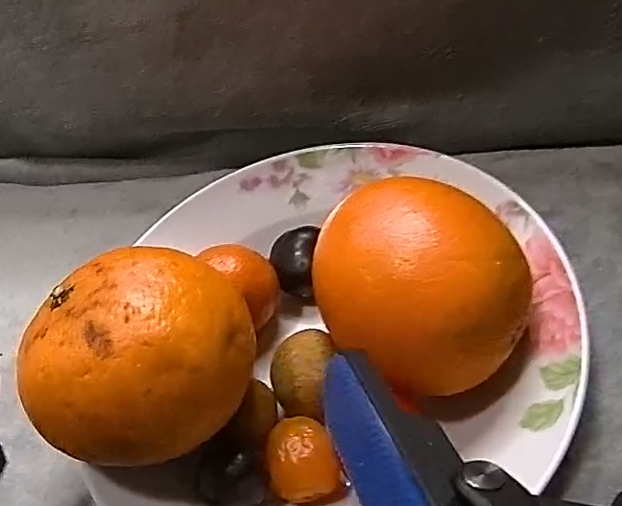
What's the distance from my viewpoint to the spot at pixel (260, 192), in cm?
25.0 cm from the camera.
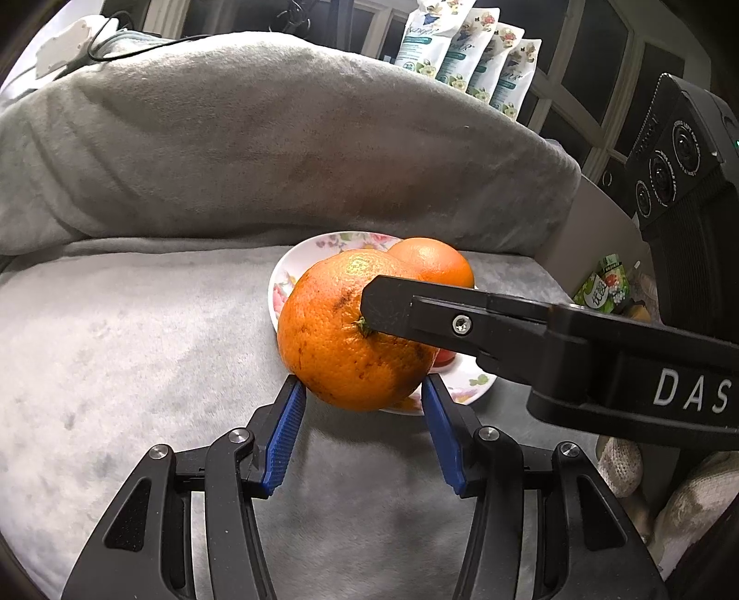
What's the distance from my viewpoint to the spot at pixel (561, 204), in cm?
35.0 cm from the camera.
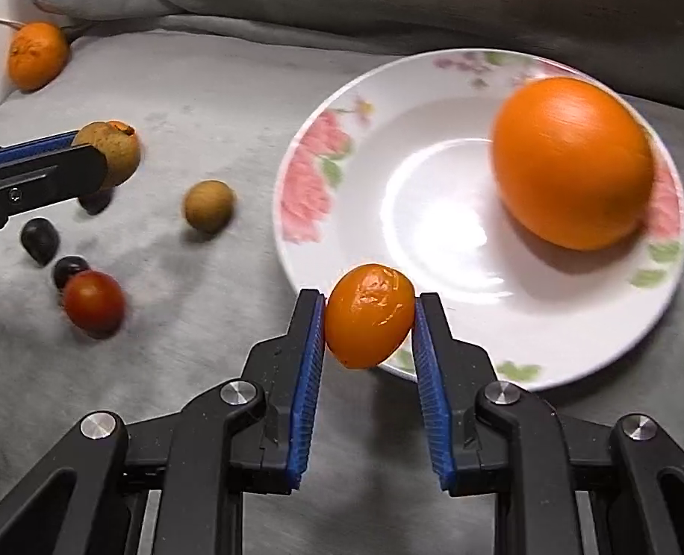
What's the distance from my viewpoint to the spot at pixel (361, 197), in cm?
21.2 cm from the camera.
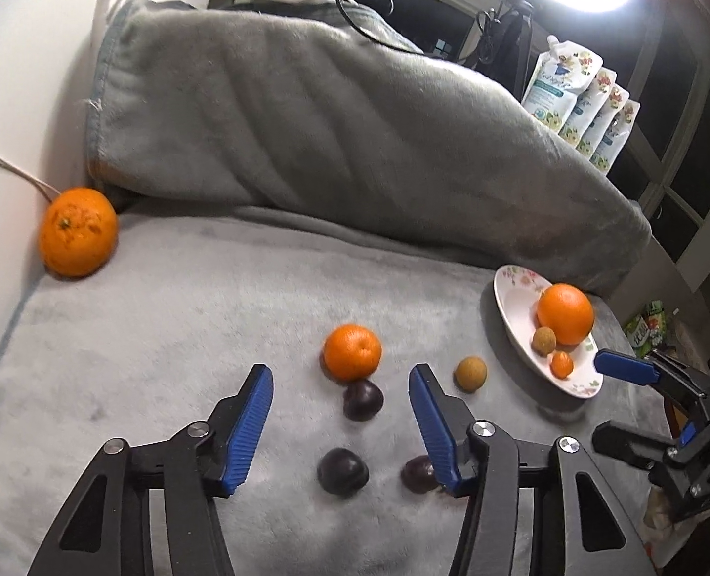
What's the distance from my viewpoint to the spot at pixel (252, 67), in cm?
18.1 cm from the camera.
